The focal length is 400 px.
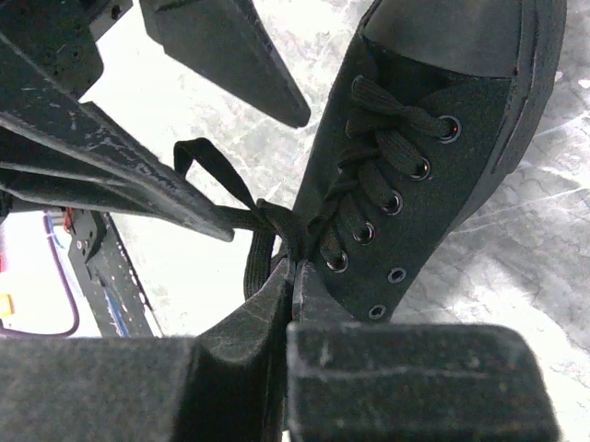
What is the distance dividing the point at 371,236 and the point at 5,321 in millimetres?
910

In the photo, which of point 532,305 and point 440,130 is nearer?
point 440,130

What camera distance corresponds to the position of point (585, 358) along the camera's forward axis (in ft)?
0.502

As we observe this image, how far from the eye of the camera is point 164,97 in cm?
34.0

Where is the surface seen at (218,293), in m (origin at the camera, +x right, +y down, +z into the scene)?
(-0.059, 0.057, 0.318)

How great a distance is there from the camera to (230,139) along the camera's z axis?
0.944 ft

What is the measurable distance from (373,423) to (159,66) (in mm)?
361

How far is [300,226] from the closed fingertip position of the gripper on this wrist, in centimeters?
2.4

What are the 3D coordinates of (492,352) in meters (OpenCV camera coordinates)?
(0.017, 0.011, 0.033)

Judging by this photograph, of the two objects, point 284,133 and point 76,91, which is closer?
point 76,91

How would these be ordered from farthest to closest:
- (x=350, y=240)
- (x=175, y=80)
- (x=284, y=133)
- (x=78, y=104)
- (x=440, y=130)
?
(x=175, y=80) → (x=284, y=133) → (x=350, y=240) → (x=440, y=130) → (x=78, y=104)

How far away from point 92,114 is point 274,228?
79 mm

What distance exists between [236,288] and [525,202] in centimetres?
20.6

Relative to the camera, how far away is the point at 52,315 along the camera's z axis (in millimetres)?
609

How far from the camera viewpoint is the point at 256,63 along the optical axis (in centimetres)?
14.9

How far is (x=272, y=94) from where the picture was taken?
159 mm

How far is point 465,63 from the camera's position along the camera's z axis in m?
0.132

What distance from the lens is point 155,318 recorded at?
394mm

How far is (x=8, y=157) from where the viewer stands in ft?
0.410

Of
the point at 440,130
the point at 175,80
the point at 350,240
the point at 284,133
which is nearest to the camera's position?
the point at 440,130

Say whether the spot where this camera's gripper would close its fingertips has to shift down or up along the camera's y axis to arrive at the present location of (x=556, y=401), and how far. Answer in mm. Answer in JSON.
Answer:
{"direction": "down", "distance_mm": 59}

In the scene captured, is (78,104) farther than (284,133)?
No

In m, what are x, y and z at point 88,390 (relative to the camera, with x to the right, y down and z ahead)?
(-0.017, 0.014, 0.033)

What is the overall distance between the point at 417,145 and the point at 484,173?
28mm

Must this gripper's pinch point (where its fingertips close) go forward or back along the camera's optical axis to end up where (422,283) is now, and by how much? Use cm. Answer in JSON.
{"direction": "forward", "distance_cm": 4.8}

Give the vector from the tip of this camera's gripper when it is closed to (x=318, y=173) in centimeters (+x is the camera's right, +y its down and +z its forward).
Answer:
(1.0, -4.1, 4.3)

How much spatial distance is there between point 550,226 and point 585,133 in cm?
3.8
